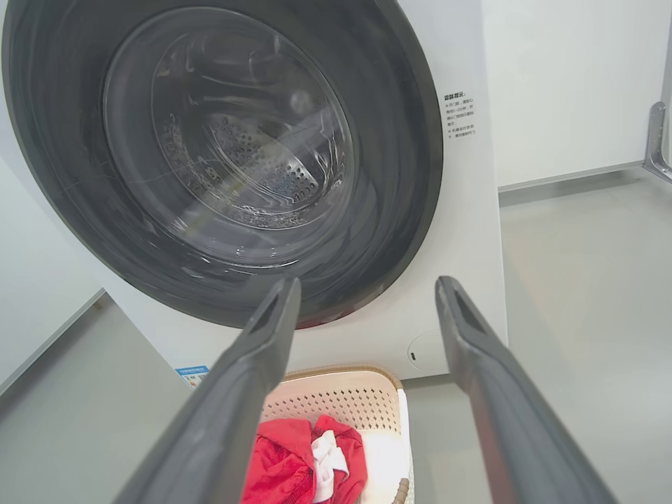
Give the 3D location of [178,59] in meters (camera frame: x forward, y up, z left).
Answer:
(0.408, 0.208, 0.168)

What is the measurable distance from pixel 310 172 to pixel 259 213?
0.097 m

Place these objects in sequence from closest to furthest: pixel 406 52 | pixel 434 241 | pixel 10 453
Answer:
pixel 406 52 → pixel 434 241 → pixel 10 453

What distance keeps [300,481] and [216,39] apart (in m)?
0.524

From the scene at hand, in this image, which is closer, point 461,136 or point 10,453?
point 461,136

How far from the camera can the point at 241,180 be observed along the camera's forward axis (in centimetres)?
49.1

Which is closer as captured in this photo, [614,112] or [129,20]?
[129,20]

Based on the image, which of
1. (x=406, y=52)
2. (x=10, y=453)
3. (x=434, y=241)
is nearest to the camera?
(x=406, y=52)

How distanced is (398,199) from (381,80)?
0.401ft

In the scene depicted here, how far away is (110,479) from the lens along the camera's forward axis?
0.678 metres

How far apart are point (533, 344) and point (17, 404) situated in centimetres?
132.9

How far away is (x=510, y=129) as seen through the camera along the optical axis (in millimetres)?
939

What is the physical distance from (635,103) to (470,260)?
84.4 centimetres

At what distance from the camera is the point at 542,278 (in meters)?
0.747

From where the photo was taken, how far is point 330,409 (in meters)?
0.548

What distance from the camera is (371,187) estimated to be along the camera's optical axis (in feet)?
1.357

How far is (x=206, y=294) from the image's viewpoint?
51.0 cm

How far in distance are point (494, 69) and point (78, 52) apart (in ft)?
2.832

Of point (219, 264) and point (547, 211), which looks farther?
point (547, 211)

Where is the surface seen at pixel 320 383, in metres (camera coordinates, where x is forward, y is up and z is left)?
(0.530, -0.206, 0.024)

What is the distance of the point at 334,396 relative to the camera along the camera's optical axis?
53.6 centimetres

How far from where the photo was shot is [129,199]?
1.602ft

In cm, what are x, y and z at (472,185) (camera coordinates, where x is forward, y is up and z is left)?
(41.0, 8.1, -16.6)
